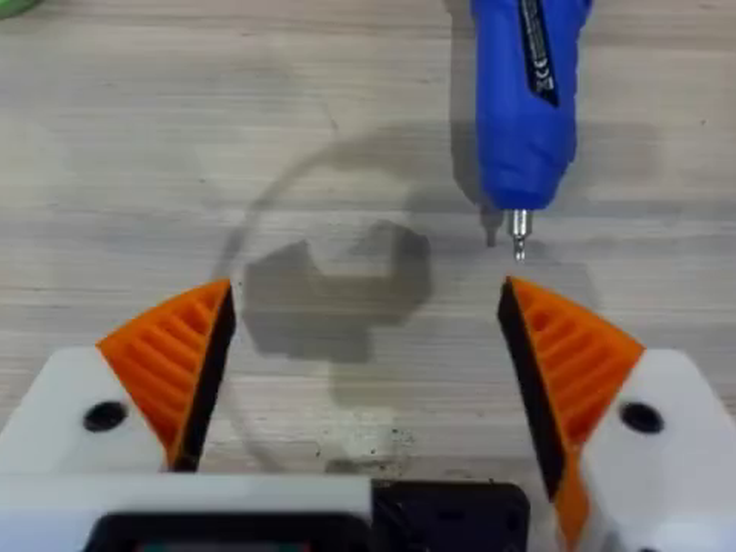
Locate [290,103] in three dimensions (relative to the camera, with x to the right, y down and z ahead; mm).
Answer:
(-40, -89, 287)

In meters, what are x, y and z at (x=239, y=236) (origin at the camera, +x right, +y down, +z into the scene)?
(-0.069, -0.021, 0.299)

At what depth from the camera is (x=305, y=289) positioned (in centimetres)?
30.5

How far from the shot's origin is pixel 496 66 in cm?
25.1

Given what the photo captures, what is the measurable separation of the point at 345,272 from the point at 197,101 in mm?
117

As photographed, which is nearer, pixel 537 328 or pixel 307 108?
pixel 537 328

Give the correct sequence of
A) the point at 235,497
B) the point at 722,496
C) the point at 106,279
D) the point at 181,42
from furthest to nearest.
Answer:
the point at 106,279 > the point at 181,42 > the point at 235,497 > the point at 722,496

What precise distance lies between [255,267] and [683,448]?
0.24 metres

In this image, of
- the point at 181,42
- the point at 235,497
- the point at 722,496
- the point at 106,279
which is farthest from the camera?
the point at 106,279

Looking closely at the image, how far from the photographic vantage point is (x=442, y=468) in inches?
12.82

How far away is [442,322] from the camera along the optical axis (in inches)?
12.22

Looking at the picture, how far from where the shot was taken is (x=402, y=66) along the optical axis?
286mm

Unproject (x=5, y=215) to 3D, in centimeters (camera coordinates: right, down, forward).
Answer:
(-19.2, -3.2, 29.3)

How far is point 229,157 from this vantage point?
0.29m

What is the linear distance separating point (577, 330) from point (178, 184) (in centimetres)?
22.9

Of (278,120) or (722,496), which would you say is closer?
(722,496)

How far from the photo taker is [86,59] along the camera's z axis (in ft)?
0.92

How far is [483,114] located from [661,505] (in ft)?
0.67

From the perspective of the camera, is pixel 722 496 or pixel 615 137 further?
pixel 615 137

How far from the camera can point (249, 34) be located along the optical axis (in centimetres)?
28.1

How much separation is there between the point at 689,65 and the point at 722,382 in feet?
0.58

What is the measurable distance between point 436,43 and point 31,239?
0.775 ft

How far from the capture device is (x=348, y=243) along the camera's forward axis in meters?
0.30
